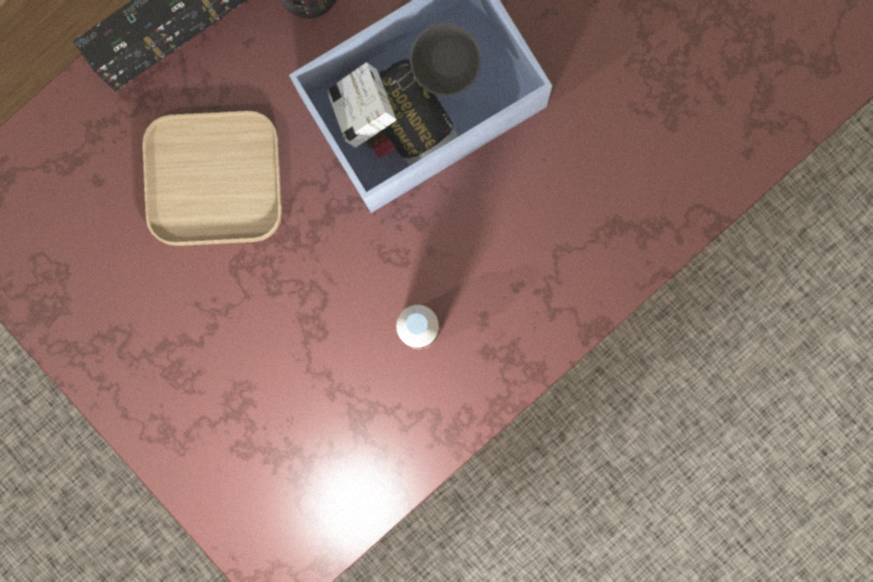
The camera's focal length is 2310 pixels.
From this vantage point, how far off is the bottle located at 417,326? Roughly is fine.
Approximately 10 feet
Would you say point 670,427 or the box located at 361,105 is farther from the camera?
Point 670,427
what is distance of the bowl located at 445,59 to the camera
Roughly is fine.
Approximately 11 feet
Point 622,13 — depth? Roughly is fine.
Approximately 11 feet
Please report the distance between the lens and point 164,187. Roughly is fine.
Approximately 11 feet
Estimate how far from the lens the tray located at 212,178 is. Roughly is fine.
Approximately 11 feet
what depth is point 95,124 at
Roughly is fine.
Approximately 11 feet
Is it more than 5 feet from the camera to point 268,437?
Yes
